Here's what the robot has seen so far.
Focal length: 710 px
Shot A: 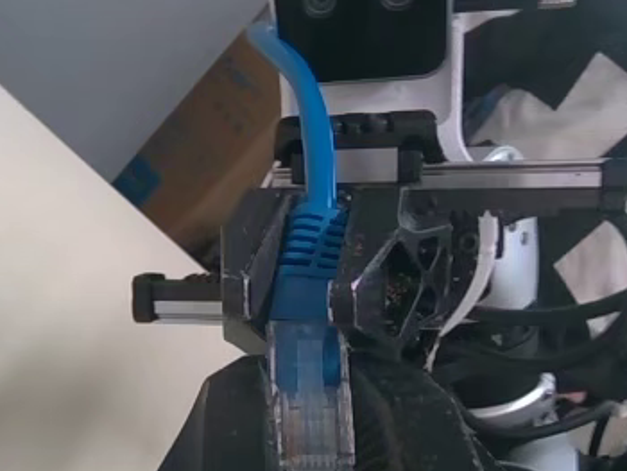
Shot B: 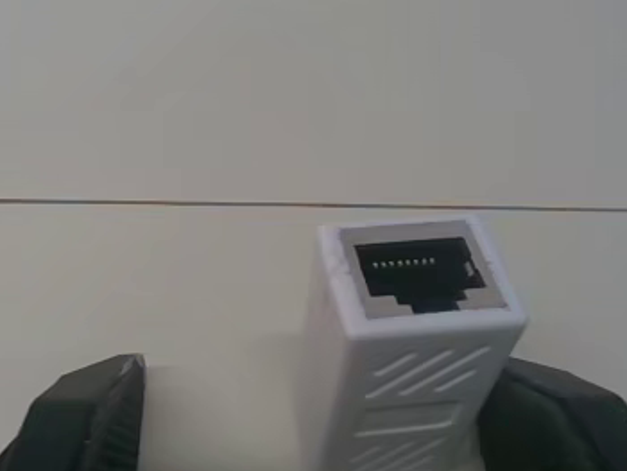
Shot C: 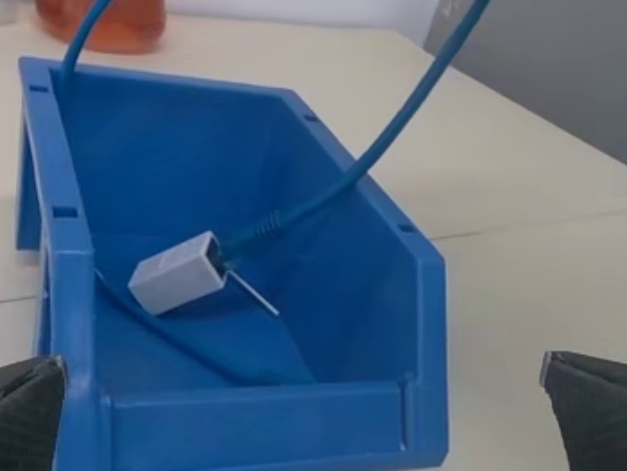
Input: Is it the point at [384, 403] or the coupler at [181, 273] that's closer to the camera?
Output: the point at [384, 403]
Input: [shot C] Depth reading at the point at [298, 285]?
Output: 11.7 inches
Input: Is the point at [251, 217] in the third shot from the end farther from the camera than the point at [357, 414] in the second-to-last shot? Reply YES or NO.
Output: YES
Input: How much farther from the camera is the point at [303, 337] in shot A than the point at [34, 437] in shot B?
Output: 1.4 inches
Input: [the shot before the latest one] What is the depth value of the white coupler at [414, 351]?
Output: 3.0 inches
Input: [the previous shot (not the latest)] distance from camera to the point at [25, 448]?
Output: 2.5 inches
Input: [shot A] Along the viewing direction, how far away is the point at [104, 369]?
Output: 15.7 inches
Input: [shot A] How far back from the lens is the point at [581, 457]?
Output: 13.4 inches
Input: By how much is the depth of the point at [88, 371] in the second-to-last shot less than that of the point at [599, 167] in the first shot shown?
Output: 2.8 inches
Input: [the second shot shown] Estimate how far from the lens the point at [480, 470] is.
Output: 3.8 inches
